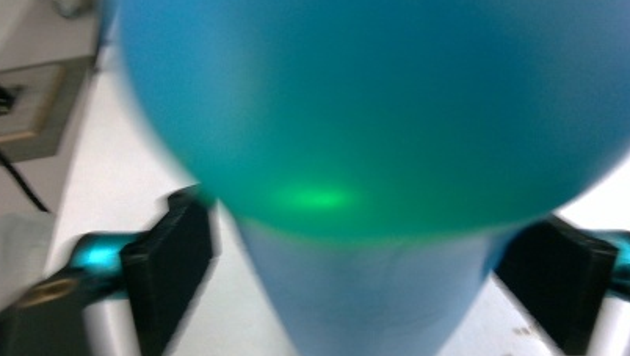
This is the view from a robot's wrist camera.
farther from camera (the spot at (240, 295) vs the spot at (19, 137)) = the spot at (19, 137)
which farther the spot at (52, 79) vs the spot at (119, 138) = the spot at (52, 79)
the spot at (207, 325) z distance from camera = 0.168 m
